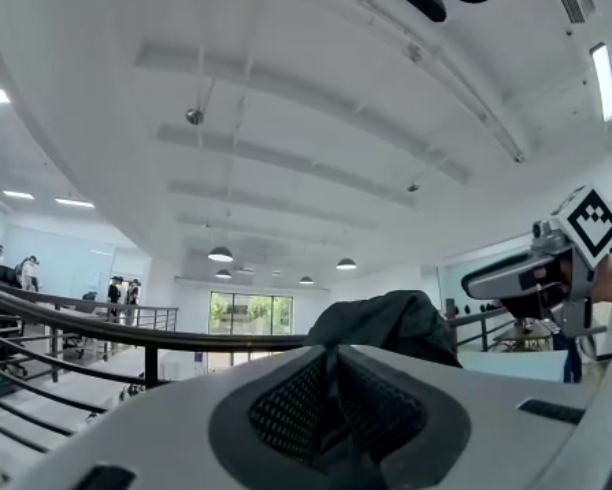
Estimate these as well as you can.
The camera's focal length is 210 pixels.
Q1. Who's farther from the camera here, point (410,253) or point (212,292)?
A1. Point (212,292)

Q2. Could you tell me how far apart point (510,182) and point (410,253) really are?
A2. 2.82 metres

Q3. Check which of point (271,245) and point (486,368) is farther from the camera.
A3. Point (271,245)

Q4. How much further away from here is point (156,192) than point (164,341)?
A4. 3.12 metres

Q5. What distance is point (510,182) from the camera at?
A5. 2.91 metres

